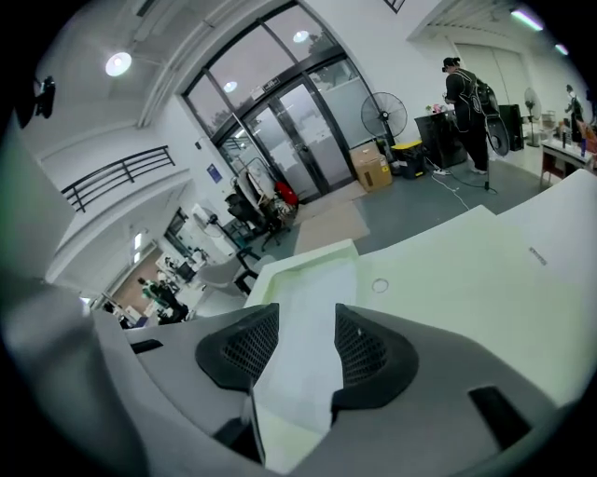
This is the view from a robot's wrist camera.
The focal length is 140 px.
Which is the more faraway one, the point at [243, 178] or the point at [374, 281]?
The point at [243, 178]
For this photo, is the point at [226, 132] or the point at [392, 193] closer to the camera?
The point at [392, 193]
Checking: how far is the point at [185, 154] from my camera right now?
2.64 m
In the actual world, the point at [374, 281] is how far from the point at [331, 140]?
3.08 m
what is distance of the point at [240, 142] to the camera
2.74 m
